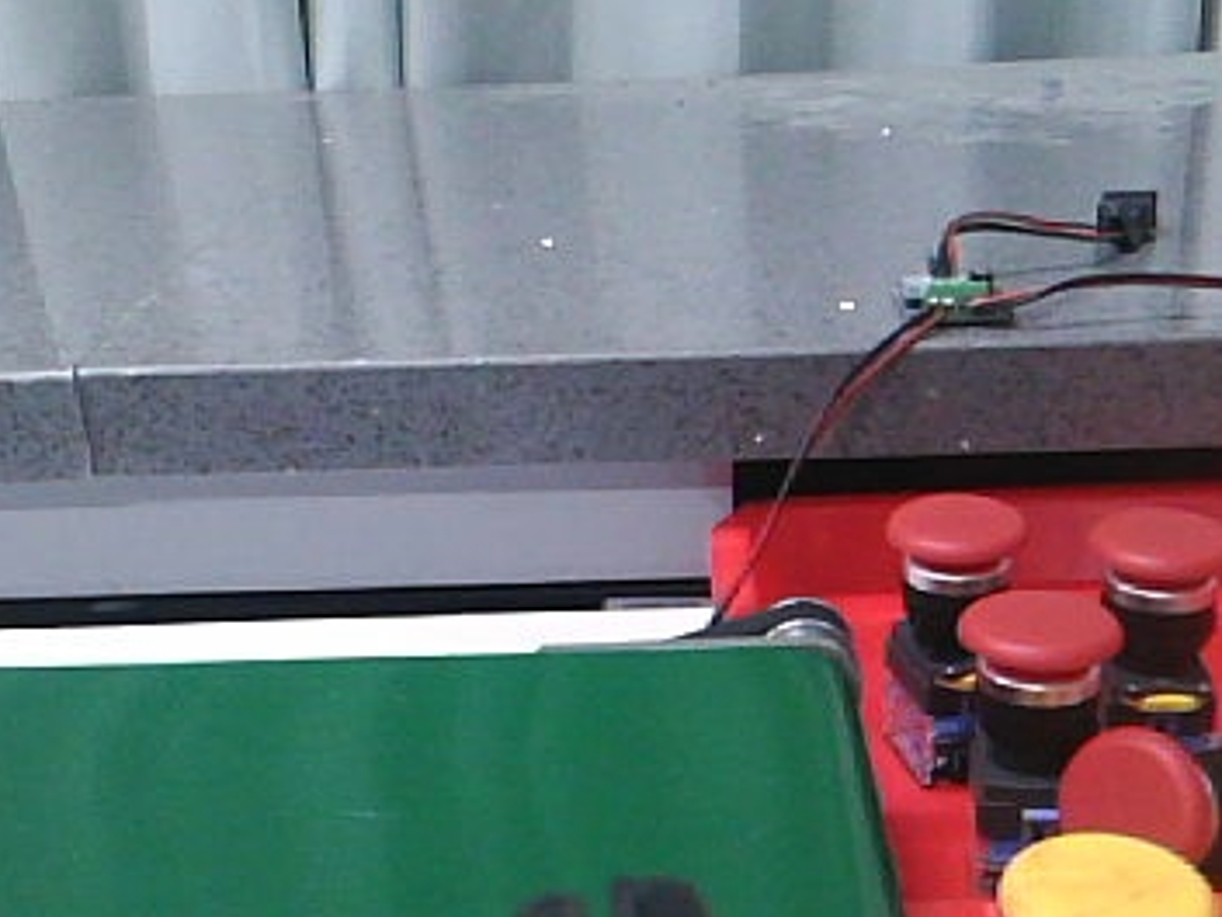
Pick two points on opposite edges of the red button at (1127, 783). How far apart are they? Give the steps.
Real size ≈ 3.4 cm
Edges: (1068, 768), (1215, 806)
Size in the image = √((1215 − 1068)² + (806 − 768)²) = 152 px
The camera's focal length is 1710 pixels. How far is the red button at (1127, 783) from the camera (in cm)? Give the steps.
Distance = focal length × real size ÷ size in the image = 1710 × 3.4 ÷ 152 = 38.2 cm
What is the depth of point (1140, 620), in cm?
45.4
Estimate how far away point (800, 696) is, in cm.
40.4
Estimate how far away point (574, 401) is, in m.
0.574
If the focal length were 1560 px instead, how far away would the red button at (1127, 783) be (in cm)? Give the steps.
Distance = focal length × real size ÷ size in the image = 1560 × 3.4 ÷ 152 = 34.9 cm
